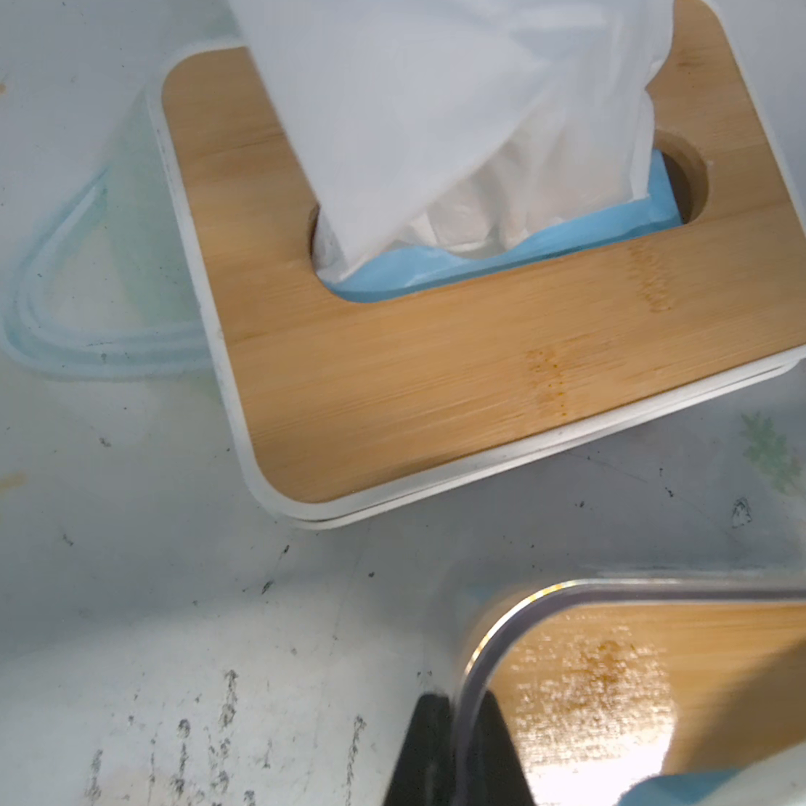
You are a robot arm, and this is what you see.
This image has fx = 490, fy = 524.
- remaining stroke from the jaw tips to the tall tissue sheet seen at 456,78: 1.0 cm
